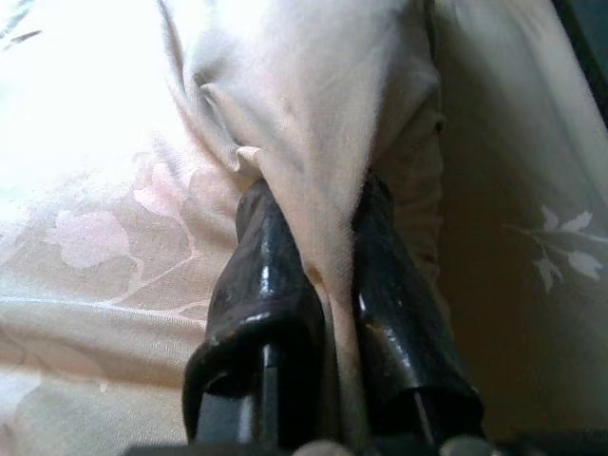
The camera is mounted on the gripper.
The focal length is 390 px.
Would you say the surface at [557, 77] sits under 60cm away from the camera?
Yes.
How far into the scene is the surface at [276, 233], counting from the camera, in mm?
Approx. 60mm.
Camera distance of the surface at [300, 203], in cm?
Approx. 6.4cm.
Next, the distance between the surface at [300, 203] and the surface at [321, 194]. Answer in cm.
Approx. 0.4cm.
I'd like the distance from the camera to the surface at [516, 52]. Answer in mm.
Approx. 415mm.
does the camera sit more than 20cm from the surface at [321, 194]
No.
